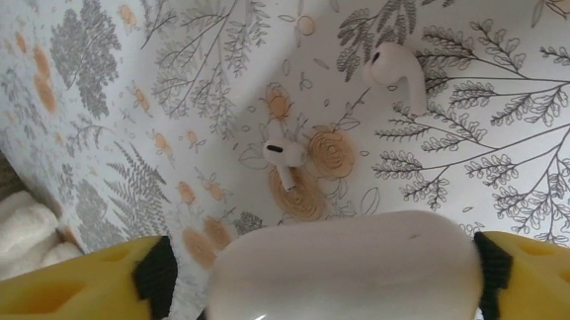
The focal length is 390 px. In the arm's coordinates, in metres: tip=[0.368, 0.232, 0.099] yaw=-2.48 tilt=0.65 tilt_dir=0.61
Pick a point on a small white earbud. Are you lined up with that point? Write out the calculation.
Small white earbud: at (286, 154)
Spot straight below the gripper: (323, 252)
Gap right in the image ≈ -0.075 m
Gap up in the image ≈ -0.031 m (measured parallel to the ground, though from here the point appears above the landing spot)
Image right, in the arm's axes = (cos(yaw), sin(yaw)) = (cos(-2.48), sin(-2.48)) = (-0.789, -0.614)
Image up, in the arm's axes = (-sin(yaw), cos(yaw)) = (0.614, -0.789)
Move = gap right × image right + gap up × image up = -0.075 × (-0.789, -0.614) + (-0.031) × (0.614, -0.789) = (0.040, 0.071) m
Goal = tip + move = (0.368, 0.232) + (0.040, 0.071) = (0.408, 0.303) m
Distance to move = √(0.040² + 0.071²) = 0.081 m
Lined up (within 0.02 m)? 0.081 ≥ 0.02, so no
